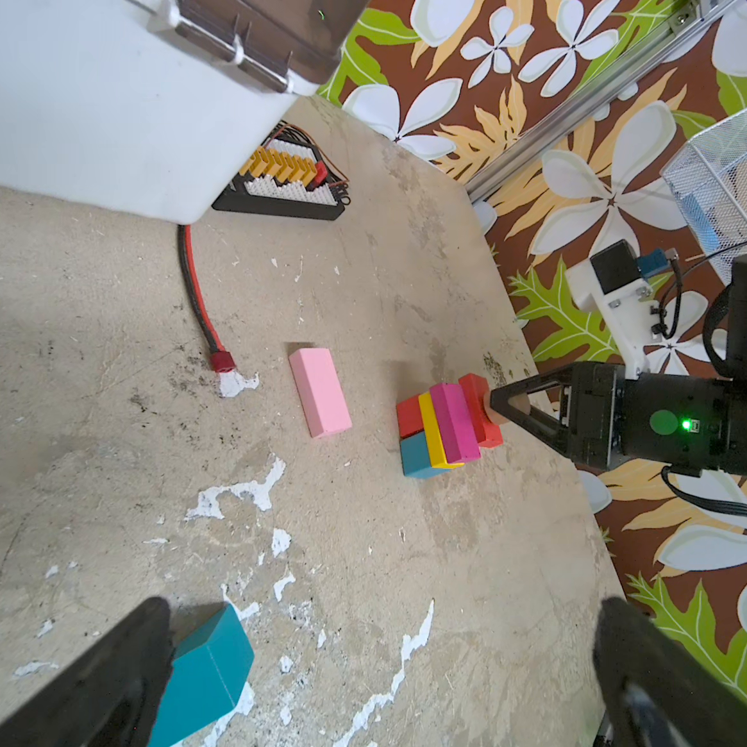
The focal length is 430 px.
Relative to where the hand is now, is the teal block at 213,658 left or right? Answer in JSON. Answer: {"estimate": "left"}
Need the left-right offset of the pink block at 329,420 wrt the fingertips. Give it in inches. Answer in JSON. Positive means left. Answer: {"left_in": 1.4}
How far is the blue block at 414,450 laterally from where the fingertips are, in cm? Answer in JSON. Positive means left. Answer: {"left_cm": -3.0}
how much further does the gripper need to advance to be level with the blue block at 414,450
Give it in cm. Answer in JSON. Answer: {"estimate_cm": 23.9}
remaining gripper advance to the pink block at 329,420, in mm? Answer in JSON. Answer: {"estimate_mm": 200}
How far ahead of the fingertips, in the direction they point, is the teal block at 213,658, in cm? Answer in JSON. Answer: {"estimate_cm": 5.6}
